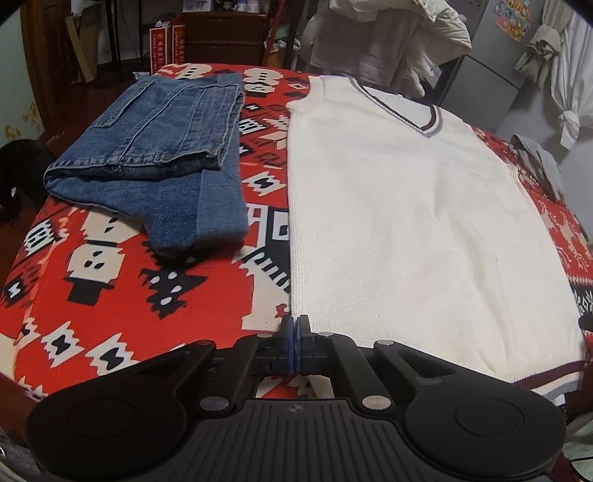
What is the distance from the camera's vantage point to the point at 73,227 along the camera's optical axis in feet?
0.59

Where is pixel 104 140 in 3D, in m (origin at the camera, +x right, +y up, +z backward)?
(-0.190, 0.116, -0.205)

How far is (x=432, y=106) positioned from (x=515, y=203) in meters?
0.29

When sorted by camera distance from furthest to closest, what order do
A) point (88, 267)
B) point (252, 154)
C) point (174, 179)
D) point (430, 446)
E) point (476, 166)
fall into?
point (476, 166) > point (252, 154) > point (174, 179) > point (88, 267) > point (430, 446)

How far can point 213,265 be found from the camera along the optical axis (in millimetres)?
188

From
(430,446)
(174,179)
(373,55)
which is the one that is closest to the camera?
(430,446)

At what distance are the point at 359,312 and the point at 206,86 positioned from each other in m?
0.32

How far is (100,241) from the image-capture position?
0.18 m

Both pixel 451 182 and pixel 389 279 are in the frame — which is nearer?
pixel 389 279

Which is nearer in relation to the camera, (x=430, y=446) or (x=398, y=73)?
(x=430, y=446)

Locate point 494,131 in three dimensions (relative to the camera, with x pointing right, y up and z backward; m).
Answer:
(1.388, 0.891, -1.407)

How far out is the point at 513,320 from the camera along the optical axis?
20.2 centimetres

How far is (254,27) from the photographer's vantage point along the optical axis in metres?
1.14

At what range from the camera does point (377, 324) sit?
0.18 metres

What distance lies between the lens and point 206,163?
0.675ft

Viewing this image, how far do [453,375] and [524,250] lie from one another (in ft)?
1.05

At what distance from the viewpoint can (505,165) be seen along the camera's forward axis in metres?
0.39

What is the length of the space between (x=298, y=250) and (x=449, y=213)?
179 mm

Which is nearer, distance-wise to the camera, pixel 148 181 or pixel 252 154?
pixel 148 181

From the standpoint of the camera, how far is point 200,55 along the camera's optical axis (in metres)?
1.28

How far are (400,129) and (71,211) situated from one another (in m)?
0.42

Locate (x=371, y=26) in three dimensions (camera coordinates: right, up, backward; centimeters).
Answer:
(24.2, 74.0, -62.3)

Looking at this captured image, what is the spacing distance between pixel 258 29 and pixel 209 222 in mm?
1622
